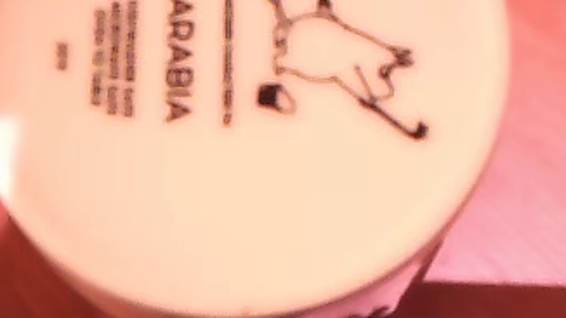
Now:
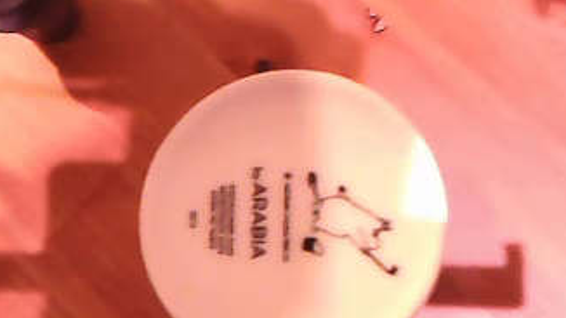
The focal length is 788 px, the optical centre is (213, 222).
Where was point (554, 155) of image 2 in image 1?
out of view
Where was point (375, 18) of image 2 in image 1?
out of view
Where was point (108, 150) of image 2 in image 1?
out of view
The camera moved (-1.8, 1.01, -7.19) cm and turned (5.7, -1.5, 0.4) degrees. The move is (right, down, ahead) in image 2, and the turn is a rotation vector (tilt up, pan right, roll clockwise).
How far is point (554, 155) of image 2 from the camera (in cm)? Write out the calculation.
Match in image 1: out of view, so can't triangulate
Depth by eye: about 25.3 cm
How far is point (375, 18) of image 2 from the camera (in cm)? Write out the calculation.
Match in image 1: out of view, so can't triangulate
Depth by eye: about 26.5 cm
